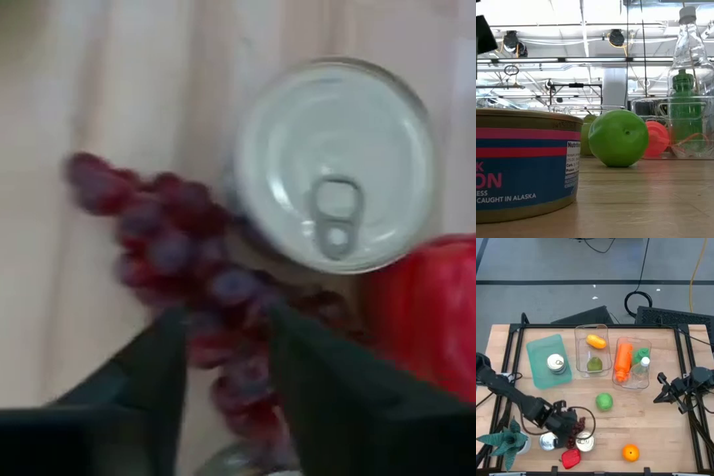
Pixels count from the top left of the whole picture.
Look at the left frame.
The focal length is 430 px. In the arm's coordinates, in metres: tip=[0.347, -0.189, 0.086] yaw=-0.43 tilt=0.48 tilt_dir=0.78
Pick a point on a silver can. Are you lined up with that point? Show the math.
Silver can: at (331, 167)
Going straight down, the gripper lands at: (173, 303)
Error right in the image ≈ 0.057 m
Error up in the image ≈ 0.055 m
Image right, in the arm's axes = (cos(yaw), sin(yaw)) = (cos(-0.43), sin(-0.43)) = (0.909, -0.417)
Image up, in the arm's axes = (-sin(yaw), cos(yaw)) = (0.417, 0.909)
Move = error right * image right + error up * image up = 0.057 * (0.909, -0.417) + 0.055 * (0.417, 0.909) = (0.075, 0.026) m
Target = tip + move = (0.347, -0.189) + (0.075, 0.026) = (0.422, -0.163) m
Length of the move = sqrt(0.075^2 + 0.026^2) = 0.079 m
Lined up (within 0.02 m)? 0.079 >= 0.02, so no
